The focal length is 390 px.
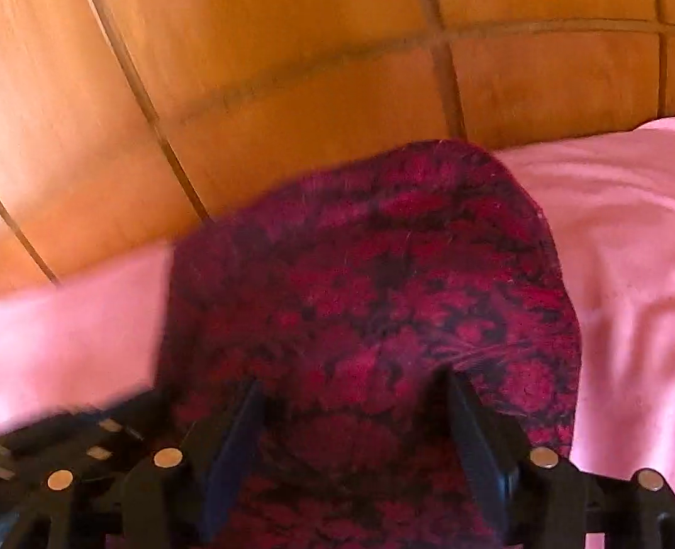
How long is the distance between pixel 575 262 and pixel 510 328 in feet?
0.56

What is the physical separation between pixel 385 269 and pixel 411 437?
55mm

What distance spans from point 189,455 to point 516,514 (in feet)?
0.22

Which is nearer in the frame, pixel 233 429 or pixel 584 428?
pixel 233 429

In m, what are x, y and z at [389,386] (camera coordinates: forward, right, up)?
(0.110, 0.015, -0.033)

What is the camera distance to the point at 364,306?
0.12m

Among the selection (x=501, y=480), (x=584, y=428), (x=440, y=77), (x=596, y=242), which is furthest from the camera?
(x=440, y=77)

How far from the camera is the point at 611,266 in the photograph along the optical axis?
0.22 m

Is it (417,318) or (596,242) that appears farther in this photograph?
(596,242)

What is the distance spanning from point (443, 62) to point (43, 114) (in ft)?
1.93

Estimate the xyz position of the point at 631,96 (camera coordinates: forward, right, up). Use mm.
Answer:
(434, 460, 290)

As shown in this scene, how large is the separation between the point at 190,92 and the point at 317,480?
19.66 inches

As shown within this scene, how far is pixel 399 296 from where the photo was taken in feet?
0.39

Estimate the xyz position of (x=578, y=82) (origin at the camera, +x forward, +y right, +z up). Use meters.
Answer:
(0.433, 0.346, 0.286)

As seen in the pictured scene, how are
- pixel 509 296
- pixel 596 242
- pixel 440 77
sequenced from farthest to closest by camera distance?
pixel 440 77
pixel 596 242
pixel 509 296

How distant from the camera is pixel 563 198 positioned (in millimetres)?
286

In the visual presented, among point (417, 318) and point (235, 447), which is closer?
point (235, 447)

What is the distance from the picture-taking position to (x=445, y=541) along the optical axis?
0.278 feet

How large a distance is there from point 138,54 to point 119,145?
0.468ft

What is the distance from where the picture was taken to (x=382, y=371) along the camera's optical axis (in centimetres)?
11.1

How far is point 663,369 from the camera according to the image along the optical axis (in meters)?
0.15

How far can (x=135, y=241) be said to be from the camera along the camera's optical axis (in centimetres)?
59.8

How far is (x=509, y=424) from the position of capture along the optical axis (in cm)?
8.0
